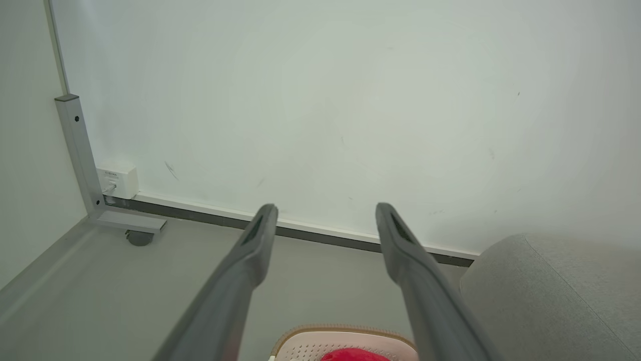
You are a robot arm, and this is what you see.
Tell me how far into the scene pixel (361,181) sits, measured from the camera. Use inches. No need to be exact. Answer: roughly 29 inches
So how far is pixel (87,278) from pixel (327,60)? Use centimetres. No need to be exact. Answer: roughly 78 centimetres
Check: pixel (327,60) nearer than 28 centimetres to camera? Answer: no
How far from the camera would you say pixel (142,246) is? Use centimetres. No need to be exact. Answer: roughly 67 centimetres
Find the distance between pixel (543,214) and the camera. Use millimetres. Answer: roughly 800 millimetres
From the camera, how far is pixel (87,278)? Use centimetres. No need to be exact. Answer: roughly 56 centimetres
